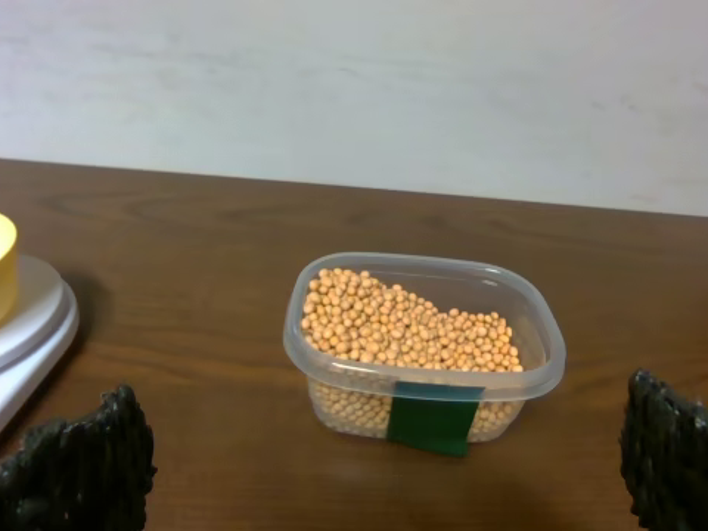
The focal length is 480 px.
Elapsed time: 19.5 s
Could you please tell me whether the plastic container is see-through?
Yes, the plastic container is see-through.
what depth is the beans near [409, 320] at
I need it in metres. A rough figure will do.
0.29
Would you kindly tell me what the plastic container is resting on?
On a brown wooden surface
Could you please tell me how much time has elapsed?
The elapsed time is 19.5 s.
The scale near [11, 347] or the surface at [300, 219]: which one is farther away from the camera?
surface at [300, 219]
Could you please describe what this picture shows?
A clear plastic container of small, round, tan beans with a green patch on its front sits on a brown wooden surface, with dark gripper fingers at the lower corners and part of a yellow object on a white base at the left.
